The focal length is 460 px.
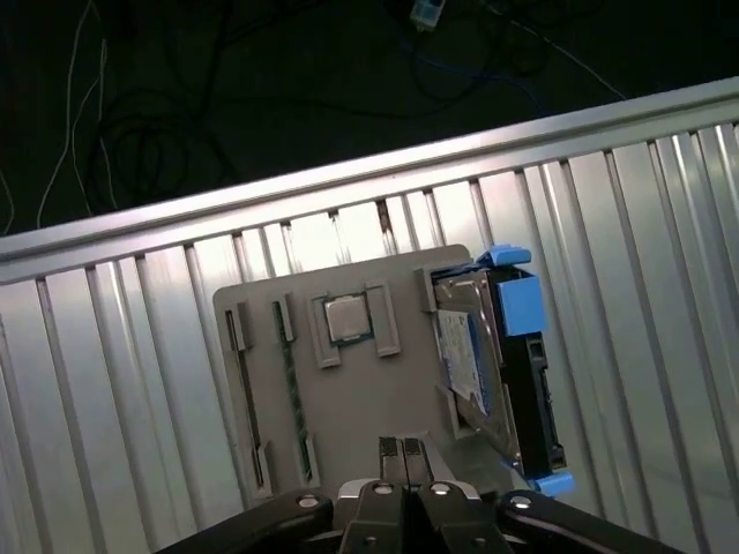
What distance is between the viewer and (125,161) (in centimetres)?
118.3

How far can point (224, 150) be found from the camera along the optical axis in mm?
1185

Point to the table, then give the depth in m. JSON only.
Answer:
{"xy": [116, 369], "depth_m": 0.362}

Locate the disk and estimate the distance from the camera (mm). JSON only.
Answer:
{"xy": [471, 360], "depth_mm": 269}

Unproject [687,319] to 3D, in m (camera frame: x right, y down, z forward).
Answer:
(0.271, 0.031, 0.385)

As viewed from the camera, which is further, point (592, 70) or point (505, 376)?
point (592, 70)

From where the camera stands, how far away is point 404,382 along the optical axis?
0.364 m

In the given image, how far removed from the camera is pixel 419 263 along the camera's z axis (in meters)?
0.368

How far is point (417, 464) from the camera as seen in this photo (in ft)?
0.424

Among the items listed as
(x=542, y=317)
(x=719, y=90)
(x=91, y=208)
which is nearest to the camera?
(x=542, y=317)

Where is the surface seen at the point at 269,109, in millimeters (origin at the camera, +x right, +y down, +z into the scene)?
(-261, -455, 1189)

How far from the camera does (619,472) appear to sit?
1.241ft

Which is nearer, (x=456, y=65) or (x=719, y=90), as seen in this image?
(x=719, y=90)

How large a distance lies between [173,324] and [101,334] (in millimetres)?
59

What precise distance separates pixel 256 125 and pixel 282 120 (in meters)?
0.067

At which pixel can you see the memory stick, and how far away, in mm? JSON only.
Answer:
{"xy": [291, 392], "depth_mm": 339}

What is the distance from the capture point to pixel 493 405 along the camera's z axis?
0.240 metres

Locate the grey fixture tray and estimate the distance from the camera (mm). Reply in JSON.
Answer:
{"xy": [370, 404], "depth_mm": 363}

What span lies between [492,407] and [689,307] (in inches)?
10.11

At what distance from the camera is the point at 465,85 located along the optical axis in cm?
121.9

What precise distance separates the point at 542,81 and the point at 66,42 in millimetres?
1272
